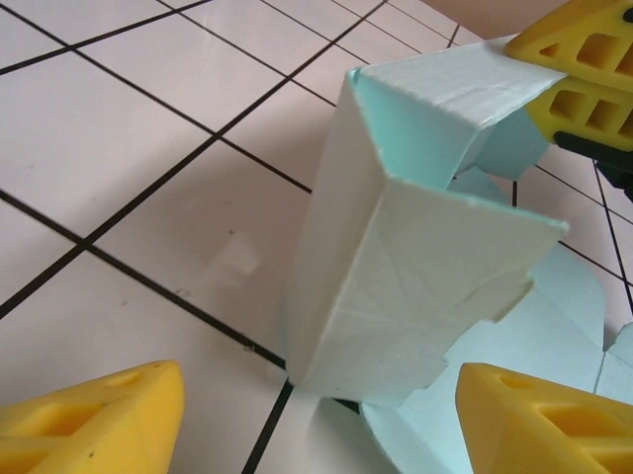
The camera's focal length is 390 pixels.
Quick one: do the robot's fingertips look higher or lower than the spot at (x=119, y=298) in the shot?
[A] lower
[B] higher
A
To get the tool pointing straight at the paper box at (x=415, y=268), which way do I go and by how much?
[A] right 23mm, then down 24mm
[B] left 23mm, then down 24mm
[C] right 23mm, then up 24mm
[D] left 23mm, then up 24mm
C
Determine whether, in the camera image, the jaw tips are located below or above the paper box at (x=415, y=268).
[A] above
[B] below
B
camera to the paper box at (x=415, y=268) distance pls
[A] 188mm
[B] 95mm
B
